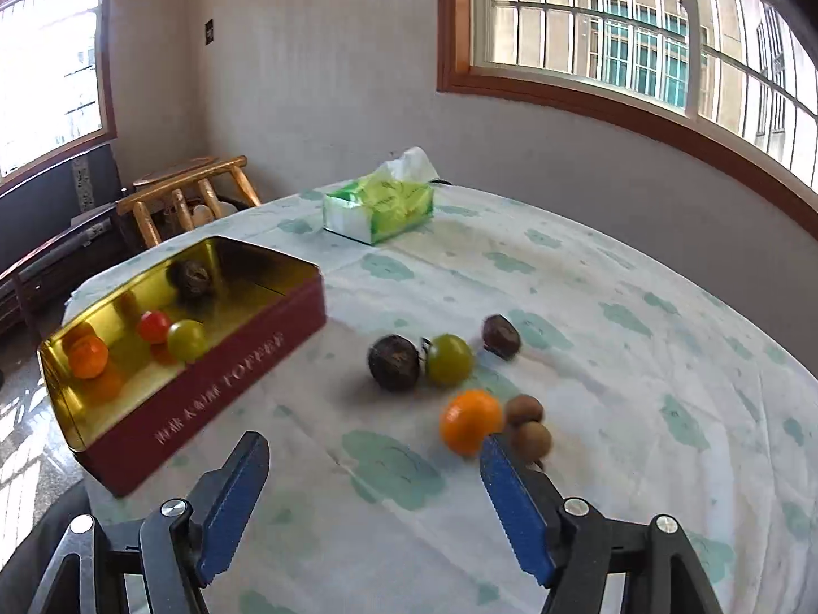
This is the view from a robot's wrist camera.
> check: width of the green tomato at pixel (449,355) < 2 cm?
No
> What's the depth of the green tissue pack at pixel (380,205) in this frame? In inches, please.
Roughly 15.9 in from the viewpoint.
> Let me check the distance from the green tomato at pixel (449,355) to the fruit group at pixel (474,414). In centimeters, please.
That's roughly 5.3 cm.
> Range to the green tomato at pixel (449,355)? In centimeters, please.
23.2 cm from the camera.
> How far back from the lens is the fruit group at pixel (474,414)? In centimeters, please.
Maybe 19.0 cm.
